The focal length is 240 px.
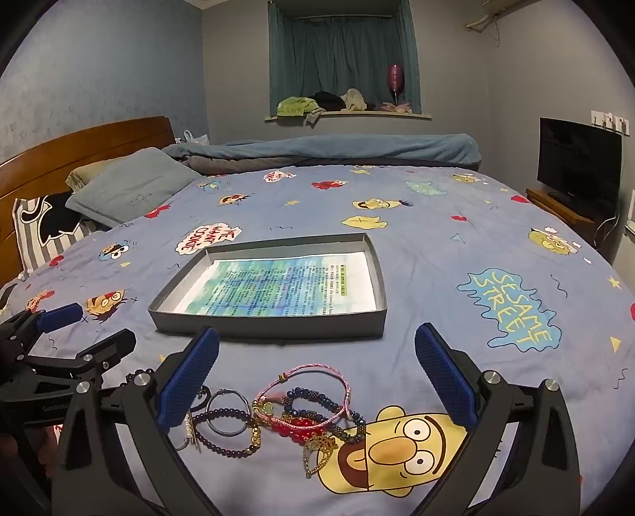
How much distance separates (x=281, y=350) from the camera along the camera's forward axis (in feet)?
0.79

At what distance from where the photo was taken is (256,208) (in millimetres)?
689

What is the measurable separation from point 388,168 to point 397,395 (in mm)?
1070

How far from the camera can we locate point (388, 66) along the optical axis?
2.05 meters

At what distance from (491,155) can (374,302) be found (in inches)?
100.03

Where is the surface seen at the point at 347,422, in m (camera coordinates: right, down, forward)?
(0.028, 0.135, 0.169)

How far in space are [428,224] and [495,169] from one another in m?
2.15

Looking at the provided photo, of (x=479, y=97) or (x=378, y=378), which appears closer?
(x=378, y=378)

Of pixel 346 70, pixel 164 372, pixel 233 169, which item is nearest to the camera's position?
pixel 164 372

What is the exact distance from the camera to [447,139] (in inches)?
40.26

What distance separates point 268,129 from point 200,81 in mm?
966

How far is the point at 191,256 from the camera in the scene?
1.525 ft

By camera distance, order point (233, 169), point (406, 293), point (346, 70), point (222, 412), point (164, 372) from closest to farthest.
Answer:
point (164, 372)
point (222, 412)
point (406, 293)
point (233, 169)
point (346, 70)

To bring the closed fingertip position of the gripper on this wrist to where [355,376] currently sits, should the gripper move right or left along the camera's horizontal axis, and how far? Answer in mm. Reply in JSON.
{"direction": "right", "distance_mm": 36}

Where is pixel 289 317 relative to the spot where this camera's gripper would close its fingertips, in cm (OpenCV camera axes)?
(-2.6, 2.0, 10.6)

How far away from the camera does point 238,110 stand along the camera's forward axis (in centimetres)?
206.5

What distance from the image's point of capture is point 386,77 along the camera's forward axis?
2.16 metres

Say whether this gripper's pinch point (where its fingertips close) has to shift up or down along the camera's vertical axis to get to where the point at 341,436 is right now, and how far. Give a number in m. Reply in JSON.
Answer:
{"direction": "down", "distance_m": 0.105}

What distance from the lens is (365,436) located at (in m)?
0.16

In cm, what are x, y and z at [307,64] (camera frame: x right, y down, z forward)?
(-8.2, -229.0, 218.0)

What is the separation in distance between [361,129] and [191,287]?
2242 mm

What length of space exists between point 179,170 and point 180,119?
1.04 m

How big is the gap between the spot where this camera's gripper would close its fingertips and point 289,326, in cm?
11.8

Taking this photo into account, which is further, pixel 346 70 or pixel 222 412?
pixel 346 70

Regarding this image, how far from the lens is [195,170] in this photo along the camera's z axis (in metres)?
1.25

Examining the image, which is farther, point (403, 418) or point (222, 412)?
point (222, 412)

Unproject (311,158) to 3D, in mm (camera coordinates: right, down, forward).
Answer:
(-16, -528, 1188)
